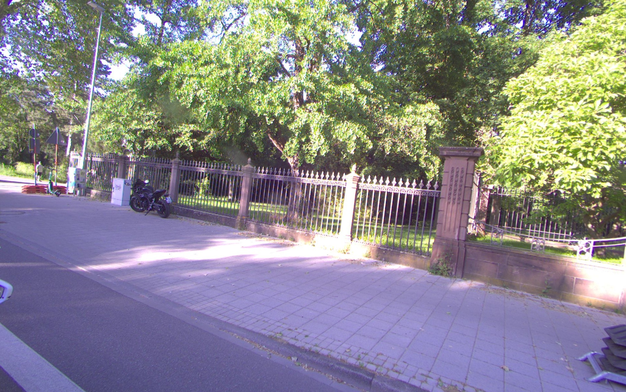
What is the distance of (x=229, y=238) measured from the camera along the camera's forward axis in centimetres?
873

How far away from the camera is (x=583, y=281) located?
594 centimetres

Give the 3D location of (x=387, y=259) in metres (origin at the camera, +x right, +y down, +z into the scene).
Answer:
(1.78, 1.27, 7.81)

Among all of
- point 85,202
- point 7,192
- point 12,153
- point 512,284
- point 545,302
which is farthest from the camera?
point 12,153

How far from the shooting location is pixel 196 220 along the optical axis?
11260 mm

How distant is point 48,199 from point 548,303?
17.0 m

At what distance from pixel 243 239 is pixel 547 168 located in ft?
22.8

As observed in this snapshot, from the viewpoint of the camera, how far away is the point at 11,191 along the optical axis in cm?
1463

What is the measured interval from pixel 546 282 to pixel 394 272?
2.85m

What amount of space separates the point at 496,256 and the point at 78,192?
56.9ft

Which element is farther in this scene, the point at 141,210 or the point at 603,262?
the point at 141,210

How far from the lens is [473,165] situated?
6.87 metres

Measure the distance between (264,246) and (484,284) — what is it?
5.11 m

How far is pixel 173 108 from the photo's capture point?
11695mm

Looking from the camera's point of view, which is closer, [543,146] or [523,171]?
[543,146]

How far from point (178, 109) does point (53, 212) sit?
5.18m

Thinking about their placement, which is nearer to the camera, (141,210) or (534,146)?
(534,146)

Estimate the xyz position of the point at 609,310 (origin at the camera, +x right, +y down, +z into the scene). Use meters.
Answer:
(5.26, 1.81, 5.72)

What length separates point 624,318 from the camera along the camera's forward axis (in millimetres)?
5420

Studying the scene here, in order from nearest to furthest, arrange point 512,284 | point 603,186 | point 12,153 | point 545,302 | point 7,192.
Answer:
point 603,186
point 545,302
point 512,284
point 7,192
point 12,153

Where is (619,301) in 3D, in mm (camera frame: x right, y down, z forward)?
(5368, 1630, 5665)

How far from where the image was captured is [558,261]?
20.1 ft

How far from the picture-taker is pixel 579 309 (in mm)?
5654
